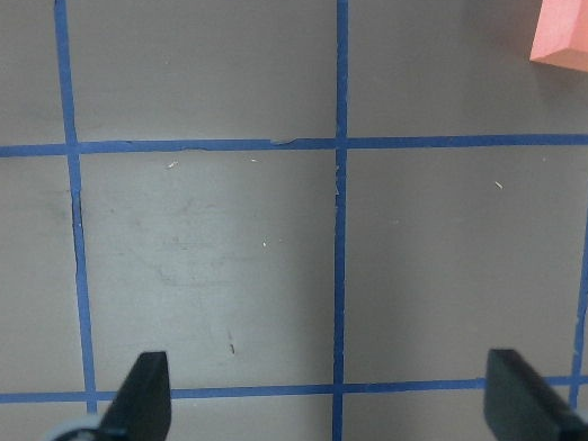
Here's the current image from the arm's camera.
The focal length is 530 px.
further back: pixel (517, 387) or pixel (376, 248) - Pixel (376, 248).
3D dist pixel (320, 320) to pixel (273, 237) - 3.7 in.
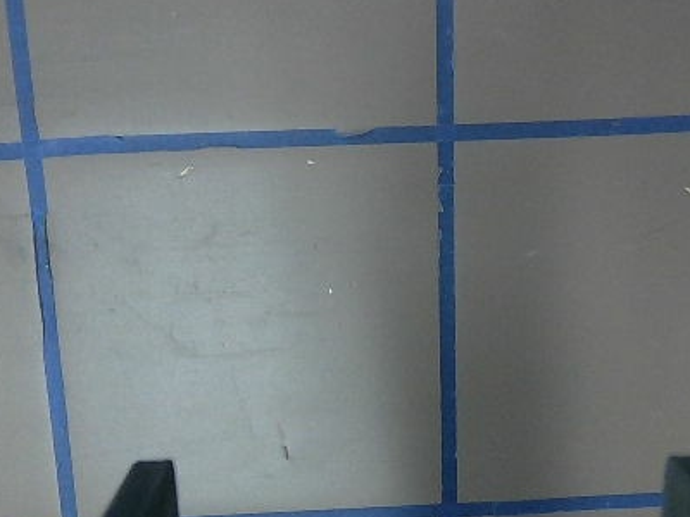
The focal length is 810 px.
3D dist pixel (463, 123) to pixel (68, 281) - 9.9 in.
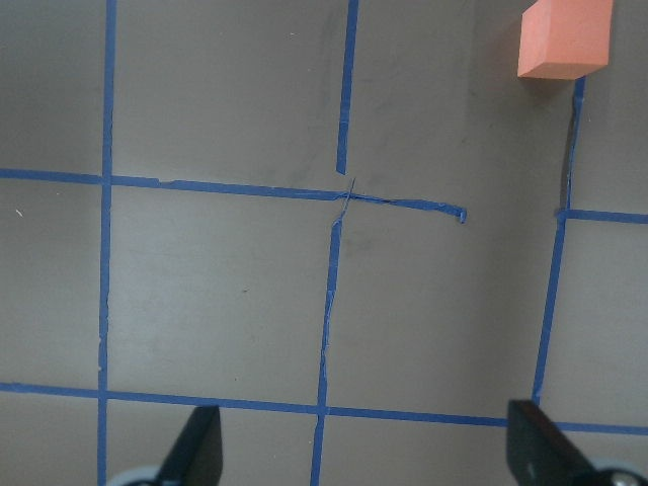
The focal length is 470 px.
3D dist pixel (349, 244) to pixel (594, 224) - 10.3 in.
